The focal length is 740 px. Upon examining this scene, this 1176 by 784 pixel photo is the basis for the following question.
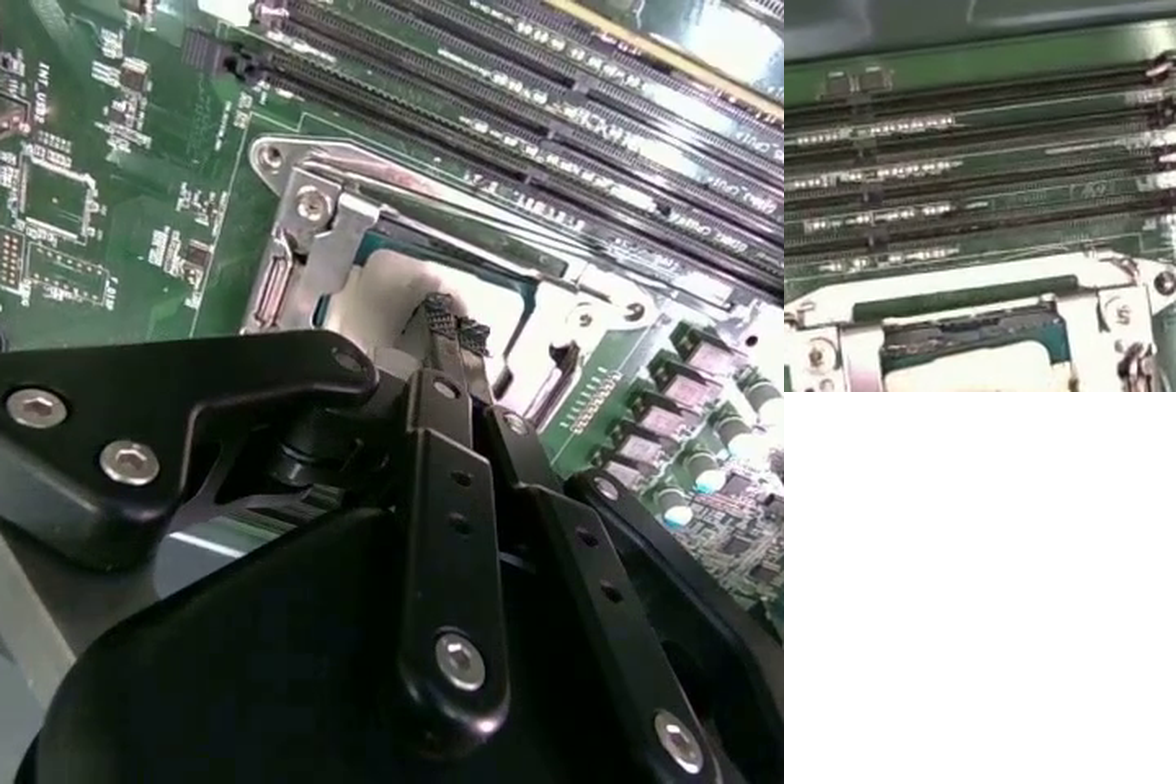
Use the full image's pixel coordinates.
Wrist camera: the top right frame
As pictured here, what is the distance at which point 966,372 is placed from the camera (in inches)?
6.54

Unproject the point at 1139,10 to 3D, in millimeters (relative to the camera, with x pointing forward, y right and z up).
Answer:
(174, 37, 44)

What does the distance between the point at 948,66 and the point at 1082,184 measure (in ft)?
0.138

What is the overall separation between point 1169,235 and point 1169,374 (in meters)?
0.033

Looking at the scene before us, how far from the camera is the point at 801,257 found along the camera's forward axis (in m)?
0.170

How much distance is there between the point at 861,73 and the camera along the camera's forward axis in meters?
0.172

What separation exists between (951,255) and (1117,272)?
3.9cm

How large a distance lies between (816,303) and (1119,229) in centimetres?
7.3

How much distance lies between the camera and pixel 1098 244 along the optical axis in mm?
176

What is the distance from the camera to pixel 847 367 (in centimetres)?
16.3

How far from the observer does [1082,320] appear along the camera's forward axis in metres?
0.169

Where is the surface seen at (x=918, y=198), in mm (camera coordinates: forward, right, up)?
(172, -14, 0)

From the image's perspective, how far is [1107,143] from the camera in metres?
0.175

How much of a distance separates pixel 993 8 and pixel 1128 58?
0.038m

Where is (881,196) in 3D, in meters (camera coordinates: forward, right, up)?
(0.170, -0.023, 0.000)

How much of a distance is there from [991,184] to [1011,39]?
0.115ft

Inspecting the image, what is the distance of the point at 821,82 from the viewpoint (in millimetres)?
171

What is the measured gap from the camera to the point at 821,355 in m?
0.166
